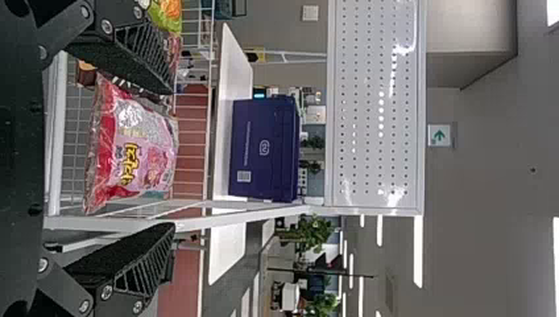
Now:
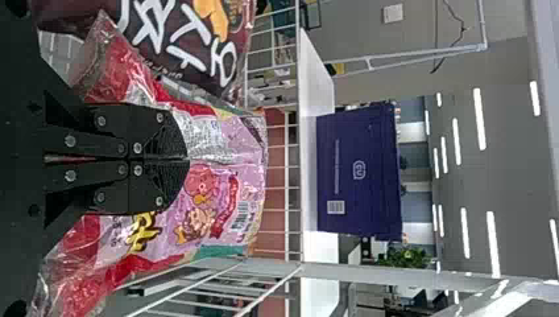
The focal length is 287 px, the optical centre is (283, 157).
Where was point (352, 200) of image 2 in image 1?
[257, 171]
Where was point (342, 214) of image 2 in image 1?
[248, 182]
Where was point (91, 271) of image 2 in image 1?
[104, 185]
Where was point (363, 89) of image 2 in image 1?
[279, 76]
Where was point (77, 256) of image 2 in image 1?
[101, 175]
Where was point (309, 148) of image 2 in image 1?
[225, 126]
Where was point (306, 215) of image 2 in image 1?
[219, 181]
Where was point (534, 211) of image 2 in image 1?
hidden
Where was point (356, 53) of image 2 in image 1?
[275, 45]
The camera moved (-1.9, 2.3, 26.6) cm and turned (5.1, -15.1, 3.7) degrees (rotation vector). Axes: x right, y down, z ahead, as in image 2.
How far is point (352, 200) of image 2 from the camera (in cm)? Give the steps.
Match in image 1: (257, 171)
Lens distortion: small
With the camera's turn undone = (257, 171) rotated by (-5.1, 15.1, -3.7) degrees = (335, 196)
Shift in x = 335 − 352 = -17 px
Pixels from centre = 335 − 283 = 52 px
Depth = (focal length × move right − pixels from centre × move ahead) / shift = (287 × (-1.9) − 52 × 26.6) / (-17) = (-545.3 − 1383.2) / (-17) = -1928.5 / (-17) = 113.4 cm
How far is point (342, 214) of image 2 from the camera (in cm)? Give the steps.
Match in image 1: (248, 182)
Lens distortion: small
With the camera's turn undone = (248, 182) rotated by (-5.1, 15.1, -3.7) degrees = (327, 208)
Shift in x = 327 − 342 = -15 px
Pixels from centre = 327 − 283 = 44 px
Depth = (focal length × move right − pixels from centre × move ahead) / shift = (287 × (-1.9) − 44 × 26.6) / (-15) = (-545.3 − 1170.4) / (-15) = -1715.7 / (-15) = 114.4 cm
